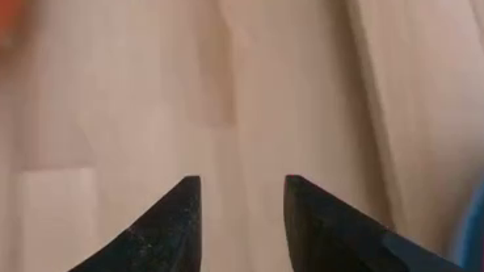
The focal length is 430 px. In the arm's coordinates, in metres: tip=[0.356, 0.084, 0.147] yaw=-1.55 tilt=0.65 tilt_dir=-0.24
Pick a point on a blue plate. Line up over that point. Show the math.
Blue plate: pixel (472, 224)
Spot straight below the gripper: (177, 215)
Gap right in the picture ≈ 0.140 m
Gap up in the picture ≈ -0.007 m
Picture right, in the arm's axes = (cos(yaw), sin(yaw)) = (cos(-1.55), sin(-1.55)) = (0.021, -1.000)
Picture up, in the arm's axes = (-sin(yaw), cos(yaw)) = (1.000, 0.021)
Move = gap right × picture right + gap up × picture up = 0.140 × (0.021, -1.000) + (-0.007) × (1.000, 0.021) = (-0.004, -0.140) m
Goal = tip + move = (0.356, 0.084) + (-0.004, -0.140) = (0.352, -0.056) m
Distance to move = √((-0.004)² + (-0.140)²) = 0.140 m
Lined up to begin with (within 0.02 m)? 0.140 ≥ 0.02, so no
